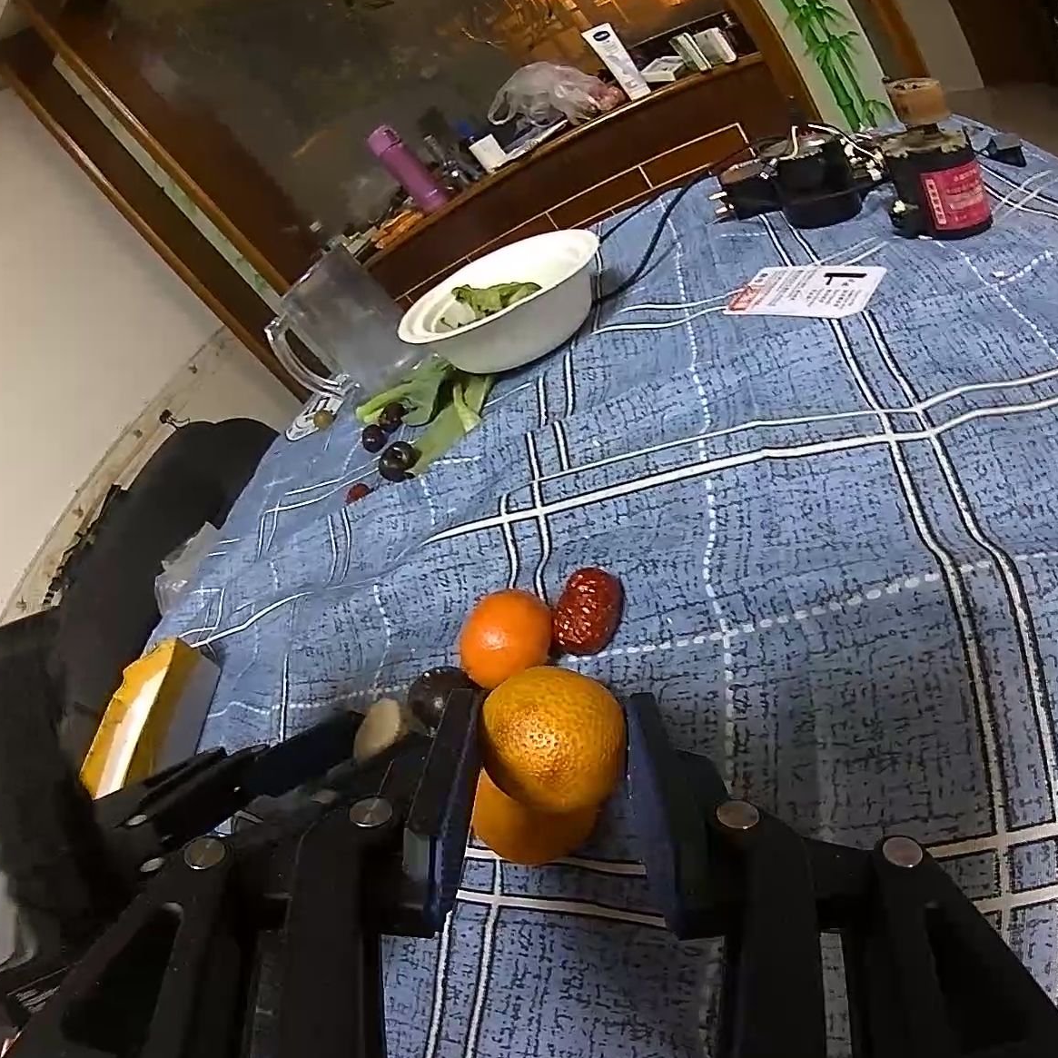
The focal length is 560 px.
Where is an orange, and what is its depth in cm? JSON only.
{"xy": [551, 723], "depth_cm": 10.1}
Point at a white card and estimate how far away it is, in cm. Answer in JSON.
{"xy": [778, 289], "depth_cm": 25.7}
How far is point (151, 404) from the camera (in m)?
1.281
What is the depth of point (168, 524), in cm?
110.6
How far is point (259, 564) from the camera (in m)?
0.393
